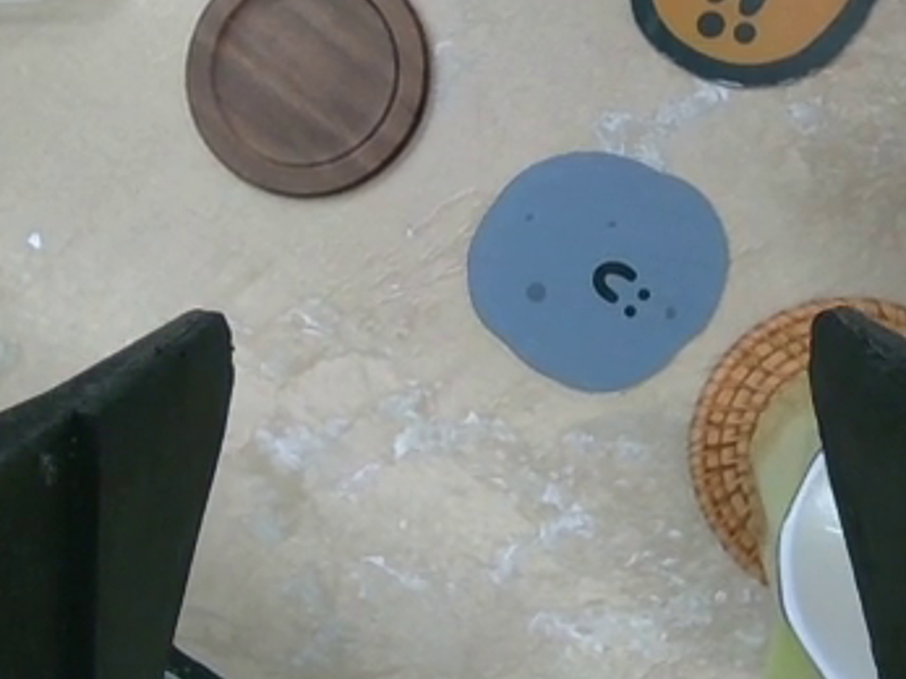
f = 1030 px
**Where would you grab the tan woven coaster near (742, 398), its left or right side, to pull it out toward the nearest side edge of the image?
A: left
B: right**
B: right

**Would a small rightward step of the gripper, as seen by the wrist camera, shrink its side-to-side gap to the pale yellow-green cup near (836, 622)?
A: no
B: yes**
B: yes

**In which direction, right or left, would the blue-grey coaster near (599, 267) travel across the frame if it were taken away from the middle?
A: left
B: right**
B: right

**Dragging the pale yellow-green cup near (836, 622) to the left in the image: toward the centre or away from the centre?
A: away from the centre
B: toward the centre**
B: toward the centre

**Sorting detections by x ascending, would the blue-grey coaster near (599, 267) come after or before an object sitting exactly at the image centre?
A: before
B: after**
B: after

